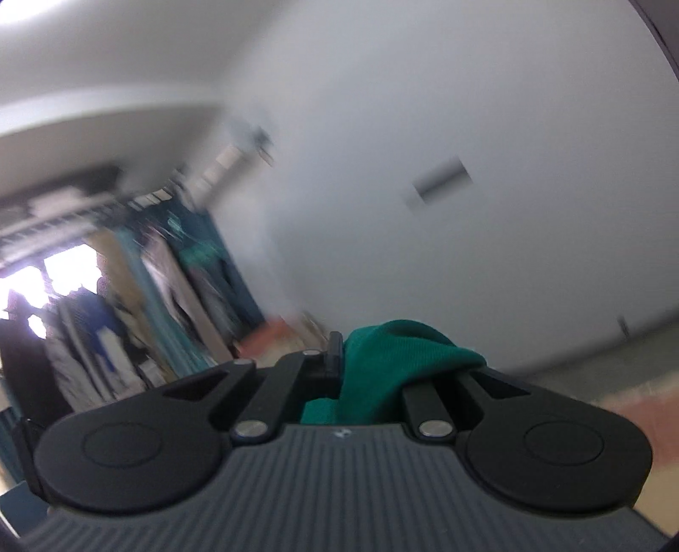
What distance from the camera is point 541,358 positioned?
1.462 meters

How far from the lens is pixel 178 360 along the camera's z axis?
1489mm

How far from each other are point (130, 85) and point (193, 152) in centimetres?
78.0

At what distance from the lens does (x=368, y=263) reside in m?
1.817

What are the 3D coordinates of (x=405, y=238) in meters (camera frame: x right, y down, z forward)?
(0.299, -0.187, 1.650)

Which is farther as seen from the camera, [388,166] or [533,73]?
[388,166]

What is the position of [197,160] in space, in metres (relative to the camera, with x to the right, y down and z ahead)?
(-1.126, -0.852, 2.068)

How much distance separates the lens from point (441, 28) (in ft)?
3.734

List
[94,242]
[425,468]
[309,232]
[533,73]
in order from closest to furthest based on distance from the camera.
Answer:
[425,468] → [533,73] → [94,242] → [309,232]

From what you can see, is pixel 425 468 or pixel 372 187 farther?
pixel 372 187

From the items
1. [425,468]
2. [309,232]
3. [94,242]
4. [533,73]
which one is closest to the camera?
[425,468]

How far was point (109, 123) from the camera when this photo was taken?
4.289 ft

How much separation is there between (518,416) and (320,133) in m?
1.823

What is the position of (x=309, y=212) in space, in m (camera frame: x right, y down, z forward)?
(-0.237, -0.378, 1.892)

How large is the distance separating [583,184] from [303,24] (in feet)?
5.755

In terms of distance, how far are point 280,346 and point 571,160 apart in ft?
6.904

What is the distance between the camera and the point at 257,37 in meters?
1.613

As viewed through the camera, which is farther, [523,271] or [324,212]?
[324,212]

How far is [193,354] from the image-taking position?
1.633 m

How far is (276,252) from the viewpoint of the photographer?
2135mm

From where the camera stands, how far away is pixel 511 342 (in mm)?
1531

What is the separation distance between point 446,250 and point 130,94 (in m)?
2.079

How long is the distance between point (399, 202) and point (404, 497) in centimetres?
162.4
